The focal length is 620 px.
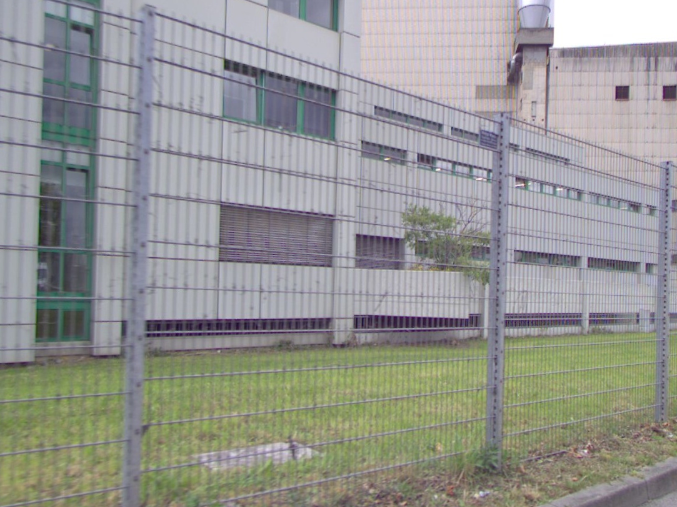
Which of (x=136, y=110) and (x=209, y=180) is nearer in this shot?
(x=136, y=110)

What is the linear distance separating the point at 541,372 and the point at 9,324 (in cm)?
1168

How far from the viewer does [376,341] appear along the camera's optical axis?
70.8ft

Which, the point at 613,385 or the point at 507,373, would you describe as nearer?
the point at 613,385

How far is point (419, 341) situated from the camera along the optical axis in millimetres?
22709

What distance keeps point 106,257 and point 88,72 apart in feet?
46.5

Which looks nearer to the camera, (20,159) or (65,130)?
(20,159)

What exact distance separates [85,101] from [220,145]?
51.7 feet

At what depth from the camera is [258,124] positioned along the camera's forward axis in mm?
3198

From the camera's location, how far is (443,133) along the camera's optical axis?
4.03m

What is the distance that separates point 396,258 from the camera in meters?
3.72

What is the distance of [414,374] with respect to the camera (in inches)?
309

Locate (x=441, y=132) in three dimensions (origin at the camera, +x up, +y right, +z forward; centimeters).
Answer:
(75, 67, 400)

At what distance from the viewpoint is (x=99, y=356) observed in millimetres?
16062

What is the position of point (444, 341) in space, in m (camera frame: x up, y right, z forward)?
(-3.22, 4.05, 23.19)

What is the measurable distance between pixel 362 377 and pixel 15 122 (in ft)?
36.1

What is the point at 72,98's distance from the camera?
2.71m

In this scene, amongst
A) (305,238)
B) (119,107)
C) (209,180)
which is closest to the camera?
(119,107)

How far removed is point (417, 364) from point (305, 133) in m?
6.67

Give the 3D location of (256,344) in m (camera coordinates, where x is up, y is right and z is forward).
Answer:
(-2.65, -2.44, 18.83)

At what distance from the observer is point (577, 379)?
304 inches

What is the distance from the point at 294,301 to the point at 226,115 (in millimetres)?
16560

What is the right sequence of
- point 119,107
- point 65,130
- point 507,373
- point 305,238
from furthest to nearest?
1. point 305,238
2. point 65,130
3. point 507,373
4. point 119,107
